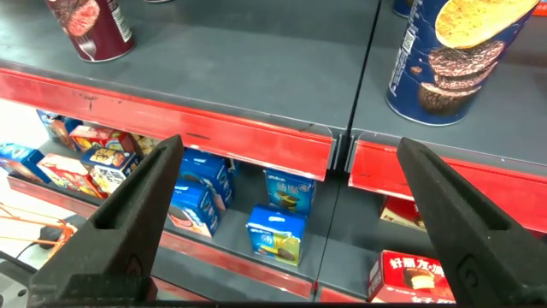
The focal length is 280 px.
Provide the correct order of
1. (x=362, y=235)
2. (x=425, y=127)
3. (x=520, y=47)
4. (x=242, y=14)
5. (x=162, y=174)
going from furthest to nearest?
(x=362, y=235) > (x=242, y=14) > (x=520, y=47) > (x=425, y=127) > (x=162, y=174)

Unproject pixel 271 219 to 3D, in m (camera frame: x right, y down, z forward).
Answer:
(-0.001, 0.114, 0.485)

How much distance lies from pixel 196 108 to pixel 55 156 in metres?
0.609

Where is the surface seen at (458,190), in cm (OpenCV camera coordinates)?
(6.2, 1.2, 9.1)

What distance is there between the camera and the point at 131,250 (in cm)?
7.5

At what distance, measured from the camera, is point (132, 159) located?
1.936 ft

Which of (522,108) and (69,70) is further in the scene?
(69,70)

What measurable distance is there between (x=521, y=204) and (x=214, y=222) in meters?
0.500

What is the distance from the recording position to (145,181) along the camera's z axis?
93 millimetres

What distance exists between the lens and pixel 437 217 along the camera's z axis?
0.093 meters

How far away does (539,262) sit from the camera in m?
0.067

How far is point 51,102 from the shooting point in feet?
1.079

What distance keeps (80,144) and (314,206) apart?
2.049ft

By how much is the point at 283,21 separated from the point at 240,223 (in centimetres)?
41.0

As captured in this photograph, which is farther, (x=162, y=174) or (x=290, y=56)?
(x=290, y=56)

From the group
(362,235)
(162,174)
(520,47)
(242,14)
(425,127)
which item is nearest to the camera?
(162,174)

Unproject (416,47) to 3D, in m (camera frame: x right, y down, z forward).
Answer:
(0.102, -0.075, 0.195)

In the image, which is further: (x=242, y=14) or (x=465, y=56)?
(x=242, y=14)

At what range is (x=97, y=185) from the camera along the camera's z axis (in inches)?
25.52

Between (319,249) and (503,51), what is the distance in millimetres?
467

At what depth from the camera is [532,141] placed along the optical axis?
0.683 ft

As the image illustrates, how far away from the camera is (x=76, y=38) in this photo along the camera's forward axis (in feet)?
1.001

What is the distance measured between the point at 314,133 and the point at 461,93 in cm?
11.1
